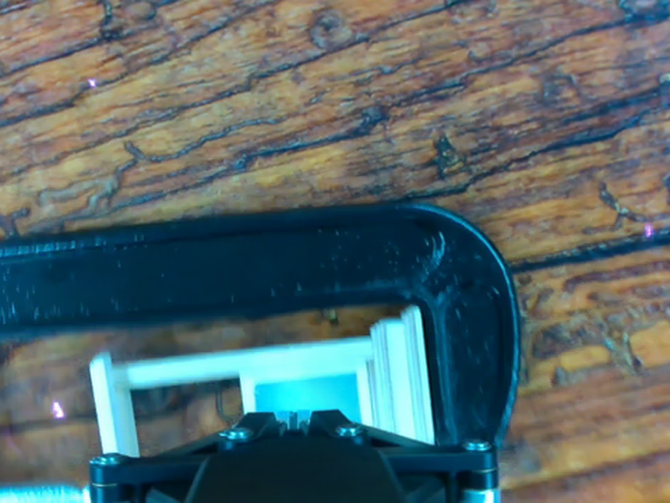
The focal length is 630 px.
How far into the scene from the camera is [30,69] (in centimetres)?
27.6

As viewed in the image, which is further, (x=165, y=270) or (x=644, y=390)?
(x=644, y=390)

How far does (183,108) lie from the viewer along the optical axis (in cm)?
27.9

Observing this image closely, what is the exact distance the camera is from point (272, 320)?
0.950 feet

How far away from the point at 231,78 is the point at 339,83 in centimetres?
4.8

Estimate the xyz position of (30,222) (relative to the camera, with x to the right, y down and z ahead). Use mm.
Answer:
(-140, -13, 283)

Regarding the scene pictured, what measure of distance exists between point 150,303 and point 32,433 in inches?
3.59

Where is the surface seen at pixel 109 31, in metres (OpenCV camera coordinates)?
(-0.099, -0.097, 0.275)

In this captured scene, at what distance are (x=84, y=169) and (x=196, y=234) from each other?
0.202 ft

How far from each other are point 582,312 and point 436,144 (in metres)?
0.101

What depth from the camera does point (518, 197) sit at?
28.6 cm

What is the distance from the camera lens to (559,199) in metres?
0.287

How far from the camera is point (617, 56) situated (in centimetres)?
28.0

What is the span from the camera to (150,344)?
290mm

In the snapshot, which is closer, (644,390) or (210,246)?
(210,246)

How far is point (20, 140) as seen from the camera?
0.916ft

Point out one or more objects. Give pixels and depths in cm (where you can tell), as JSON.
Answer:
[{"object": "clamp", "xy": [196, 271], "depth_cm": 27.3}, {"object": "window", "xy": [265, 384]}]
